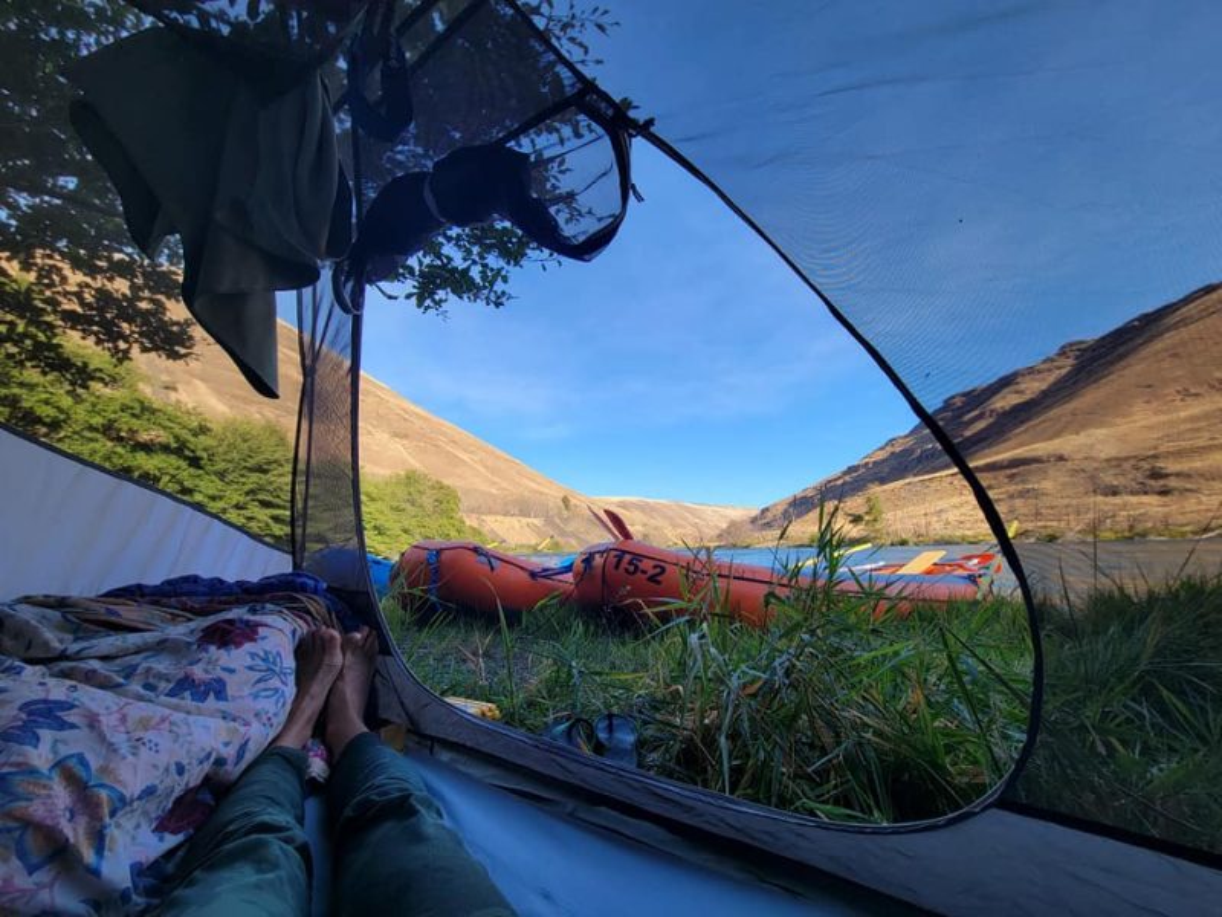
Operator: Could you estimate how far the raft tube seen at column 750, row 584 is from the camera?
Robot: I'd say 4445 mm.
